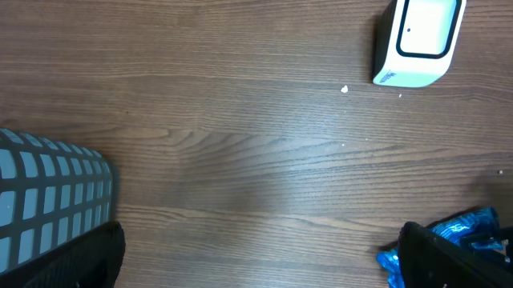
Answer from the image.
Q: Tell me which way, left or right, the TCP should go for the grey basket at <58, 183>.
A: left
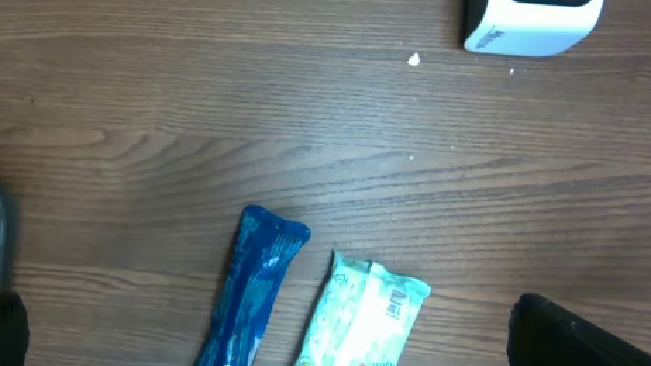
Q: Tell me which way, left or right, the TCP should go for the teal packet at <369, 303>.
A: right
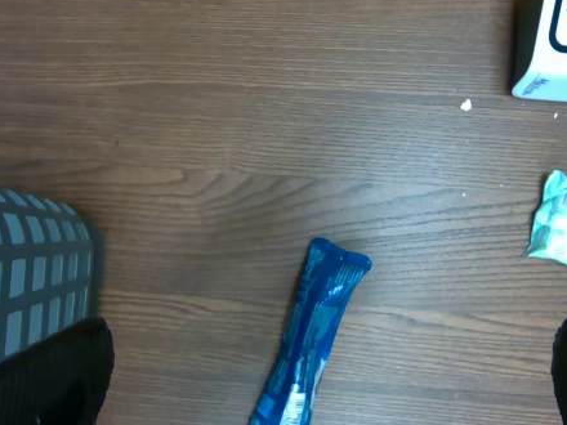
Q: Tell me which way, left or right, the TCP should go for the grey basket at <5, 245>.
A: left
